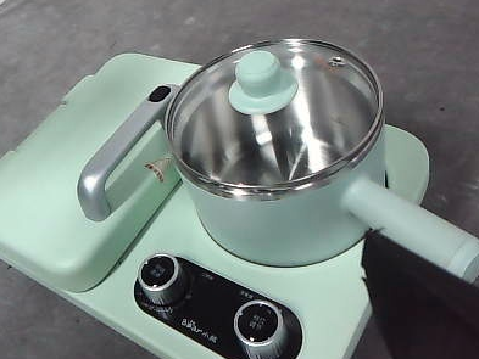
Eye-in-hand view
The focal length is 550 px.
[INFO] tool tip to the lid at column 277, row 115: 27.6 cm
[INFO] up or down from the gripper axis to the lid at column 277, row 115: down
